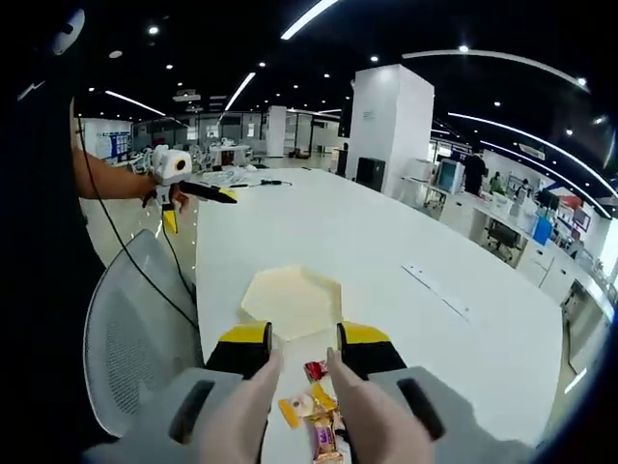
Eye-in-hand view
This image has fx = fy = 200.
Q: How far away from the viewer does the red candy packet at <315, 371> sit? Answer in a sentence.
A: The depth is 10.9 in.
